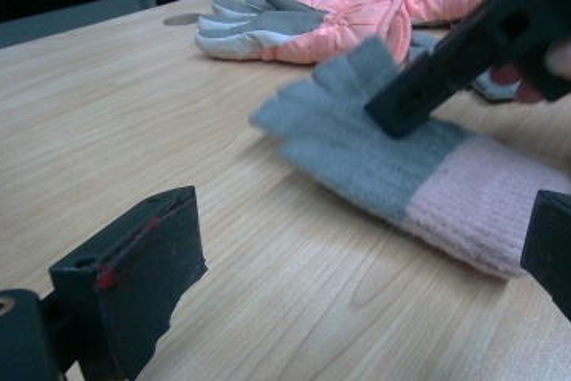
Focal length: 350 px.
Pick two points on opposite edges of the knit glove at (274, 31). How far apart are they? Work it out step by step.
Actual size ≈ 19.2 cm
Opposite edges: (197, 31), (410, 31)
Size in pixels = 410 - 197 = 213 px
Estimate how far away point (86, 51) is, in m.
0.354
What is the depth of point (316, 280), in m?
0.144
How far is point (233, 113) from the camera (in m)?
0.248
